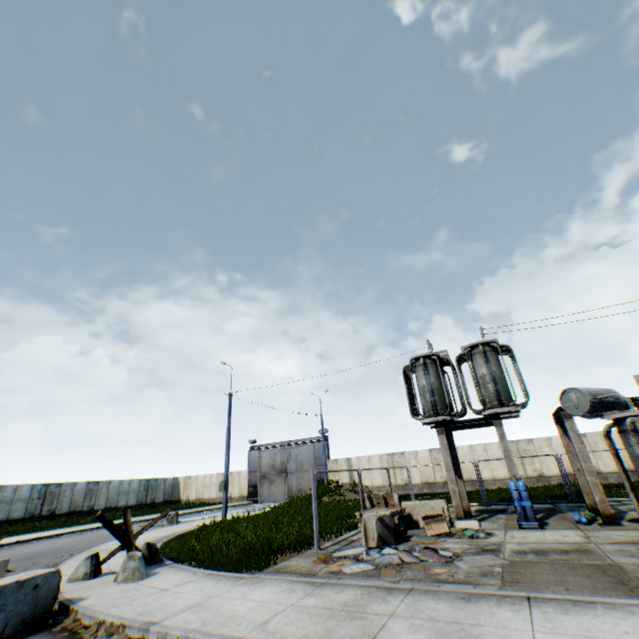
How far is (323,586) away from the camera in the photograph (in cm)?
652

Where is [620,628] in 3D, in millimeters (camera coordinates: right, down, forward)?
(3850, 3952, 4086)

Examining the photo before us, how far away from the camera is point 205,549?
10.7 metres

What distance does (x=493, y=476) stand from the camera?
2736cm

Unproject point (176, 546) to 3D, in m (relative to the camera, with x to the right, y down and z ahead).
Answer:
(-5.28, 8.37, 11.77)

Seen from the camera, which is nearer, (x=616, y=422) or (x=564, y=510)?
(x=616, y=422)

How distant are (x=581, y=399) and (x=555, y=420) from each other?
4720 mm

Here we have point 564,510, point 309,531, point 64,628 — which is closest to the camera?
point 64,628

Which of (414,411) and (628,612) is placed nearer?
(628,612)

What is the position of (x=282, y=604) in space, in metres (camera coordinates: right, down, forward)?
(-0.68, 5.14, 5.76)

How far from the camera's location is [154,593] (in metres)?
6.95

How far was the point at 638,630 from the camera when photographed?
4004 millimetres

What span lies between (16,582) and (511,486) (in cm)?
1338

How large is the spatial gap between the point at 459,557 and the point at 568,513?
26.9 feet

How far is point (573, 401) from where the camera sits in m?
9.48

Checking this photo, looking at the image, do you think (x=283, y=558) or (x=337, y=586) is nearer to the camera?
(x=337, y=586)

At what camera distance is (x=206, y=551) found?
1086 cm

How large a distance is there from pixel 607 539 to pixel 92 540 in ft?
74.3

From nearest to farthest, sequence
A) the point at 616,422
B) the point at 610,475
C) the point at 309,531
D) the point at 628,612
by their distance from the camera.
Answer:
the point at 628,612, the point at 616,422, the point at 309,531, the point at 610,475

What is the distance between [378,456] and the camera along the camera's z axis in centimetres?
3244

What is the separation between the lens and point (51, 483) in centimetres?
3183

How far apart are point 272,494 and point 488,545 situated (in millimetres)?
32913

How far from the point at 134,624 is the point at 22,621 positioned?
262 centimetres
